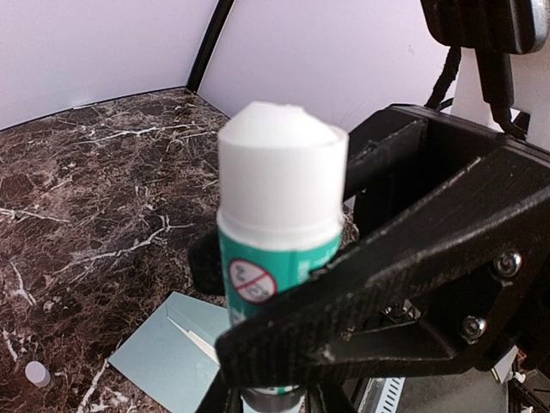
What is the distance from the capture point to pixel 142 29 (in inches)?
22.33

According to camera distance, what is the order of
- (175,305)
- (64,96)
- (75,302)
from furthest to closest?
1. (64,96)
2. (175,305)
3. (75,302)

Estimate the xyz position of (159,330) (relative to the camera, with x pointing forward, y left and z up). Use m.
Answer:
(0.314, 0.129, -0.146)

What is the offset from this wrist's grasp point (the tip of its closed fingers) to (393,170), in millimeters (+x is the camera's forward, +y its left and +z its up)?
(0, -40, 66)

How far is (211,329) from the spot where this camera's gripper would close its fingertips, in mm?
279

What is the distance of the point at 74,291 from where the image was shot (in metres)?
0.30

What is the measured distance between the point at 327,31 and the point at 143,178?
53.9cm

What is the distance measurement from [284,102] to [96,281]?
62.8 cm

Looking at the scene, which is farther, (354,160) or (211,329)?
(211,329)

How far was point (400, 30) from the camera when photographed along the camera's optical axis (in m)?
0.54

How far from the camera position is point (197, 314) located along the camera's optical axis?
1.142 feet

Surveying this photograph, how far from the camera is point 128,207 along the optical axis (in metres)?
0.42

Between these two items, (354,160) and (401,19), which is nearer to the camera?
(354,160)

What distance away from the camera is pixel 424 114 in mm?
92

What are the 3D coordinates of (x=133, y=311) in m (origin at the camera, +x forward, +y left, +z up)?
(0.318, 0.163, -0.126)

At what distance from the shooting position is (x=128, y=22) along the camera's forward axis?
20.60 inches

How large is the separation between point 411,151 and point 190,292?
34.8cm

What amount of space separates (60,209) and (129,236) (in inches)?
4.60

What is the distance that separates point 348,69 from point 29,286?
740 millimetres

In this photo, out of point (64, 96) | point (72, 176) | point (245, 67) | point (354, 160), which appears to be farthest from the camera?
point (245, 67)

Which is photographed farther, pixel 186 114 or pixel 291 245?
pixel 186 114

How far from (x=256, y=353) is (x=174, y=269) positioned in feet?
1.21

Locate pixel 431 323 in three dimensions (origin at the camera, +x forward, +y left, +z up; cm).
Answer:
(7.1, -4.7, -3.3)

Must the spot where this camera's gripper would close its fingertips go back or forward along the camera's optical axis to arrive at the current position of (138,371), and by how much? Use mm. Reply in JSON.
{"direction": "forward", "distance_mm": 176}

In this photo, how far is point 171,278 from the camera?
1.232ft

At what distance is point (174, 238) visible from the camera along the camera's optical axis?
42.4 cm

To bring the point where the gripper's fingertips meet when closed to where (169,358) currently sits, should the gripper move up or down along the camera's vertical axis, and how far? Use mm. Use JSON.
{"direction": "down", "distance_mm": 118}
